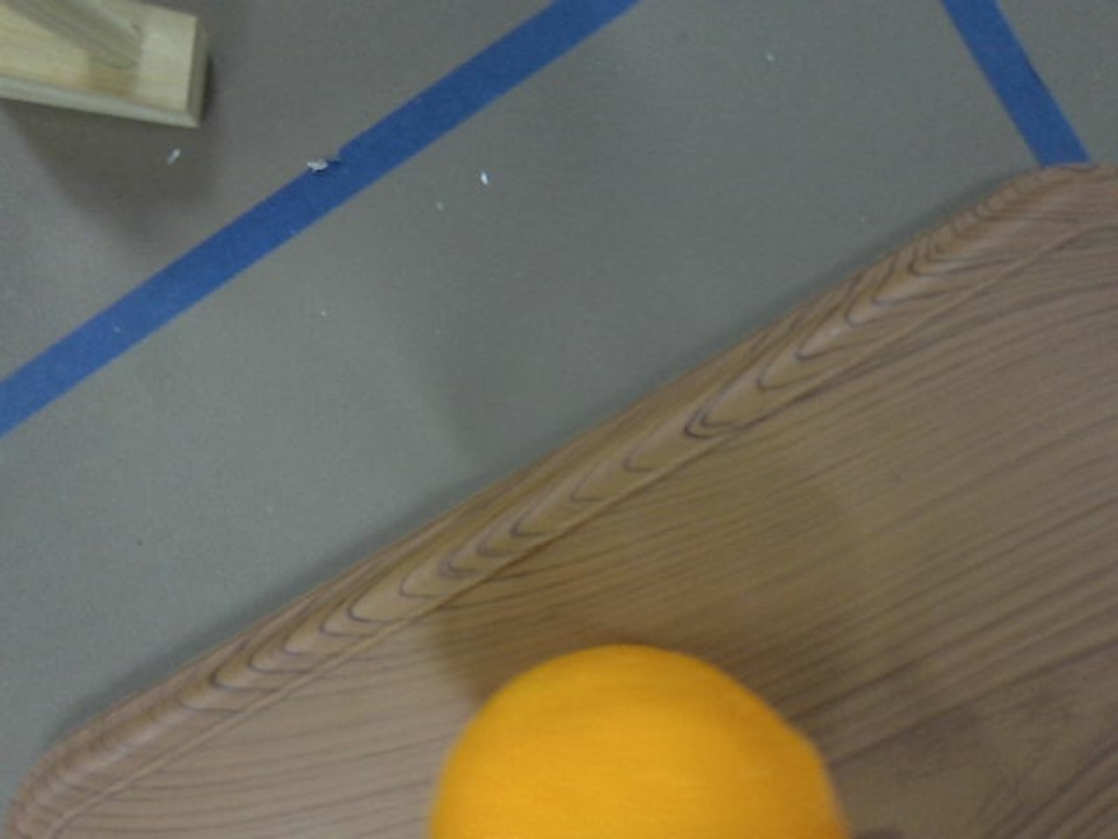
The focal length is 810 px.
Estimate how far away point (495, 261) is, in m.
0.179
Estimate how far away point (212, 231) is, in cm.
17.8
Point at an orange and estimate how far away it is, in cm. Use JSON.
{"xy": [633, 743], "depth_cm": 13.5}
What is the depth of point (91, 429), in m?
0.182
